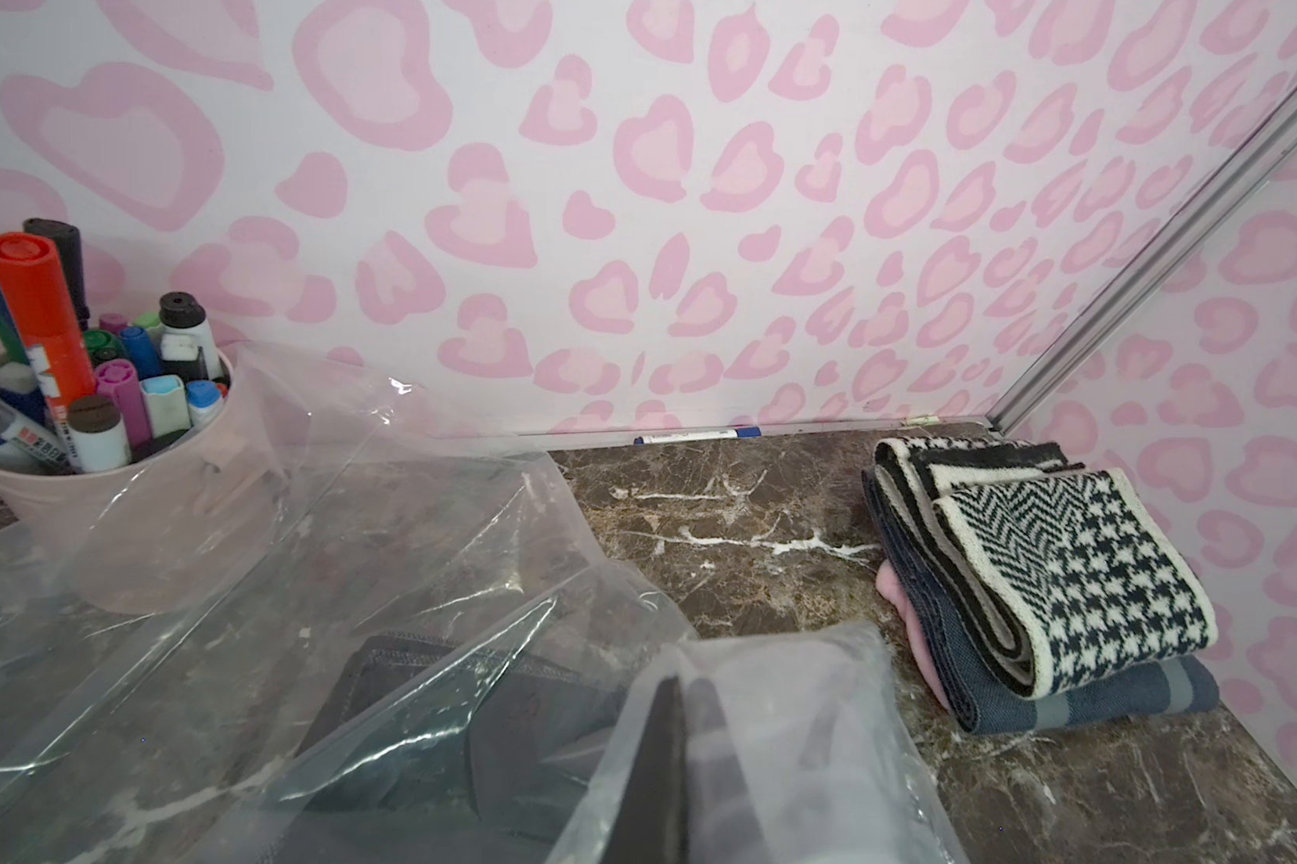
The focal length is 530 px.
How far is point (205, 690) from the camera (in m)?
0.274
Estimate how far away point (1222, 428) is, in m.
0.597
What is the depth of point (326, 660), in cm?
30.0
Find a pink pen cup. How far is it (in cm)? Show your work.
Location: (118, 383)
Opposite edges: (111, 360), (133, 447)
Size in the image = sqrt((133 - 111)^2 + (447 - 360)^2) = 90 px
True size: about 3.7 cm
Distance = focal length * true size / size in the image = 530 * 3.7 / 90 = 21.8 cm
